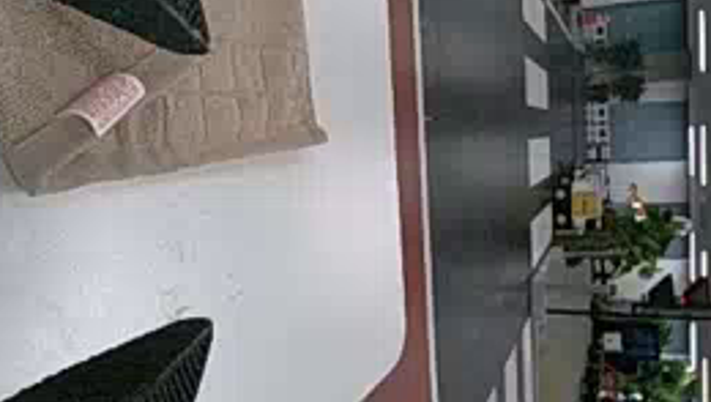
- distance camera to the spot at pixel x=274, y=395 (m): 0.41
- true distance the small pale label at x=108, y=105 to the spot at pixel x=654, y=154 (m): 12.11
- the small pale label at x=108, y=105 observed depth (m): 0.27
